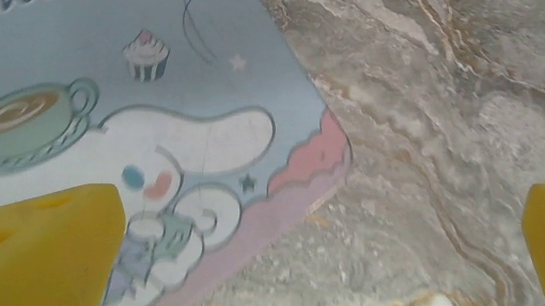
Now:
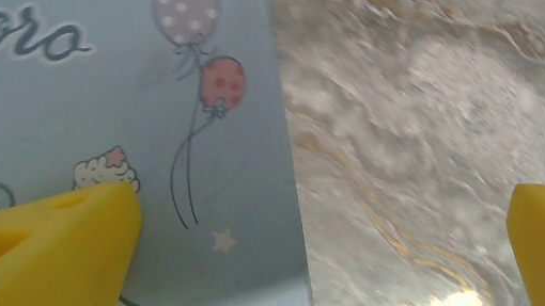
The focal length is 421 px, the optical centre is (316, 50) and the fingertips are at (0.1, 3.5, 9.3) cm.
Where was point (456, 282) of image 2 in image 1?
[493, 278]
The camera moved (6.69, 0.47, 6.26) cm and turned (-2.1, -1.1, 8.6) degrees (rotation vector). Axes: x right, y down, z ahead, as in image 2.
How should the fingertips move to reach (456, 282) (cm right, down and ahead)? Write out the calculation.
Match in image 1: (493, 278)
Lens distortion: small
With the camera's turn undone = (493, 278) rotated by (2.1, 1.1, -8.6) degrees = (530, 231)
Shift in x = 530 - 456 = 74 px
Pixels from centre = 530 - 316 = 214 px
Depth = (focal length × move right - pixels from centre × move ahead) / shift = (421 × 6.69 - 214 × 6.26) / 74 = (2816.49 - 1339.64) / 74 = 1476.85 / 74 = 20.0 cm
Right of the camera ≈ 6.8 cm
Down from the camera ≈ 11.2 cm
Offset = (right, down, depth) - fingertips = (6.8, 11.2, 20.0) - (0.1, 3.5, 9.3) = (6.7, 7.7, 10.7) cm
Between the fingers? no
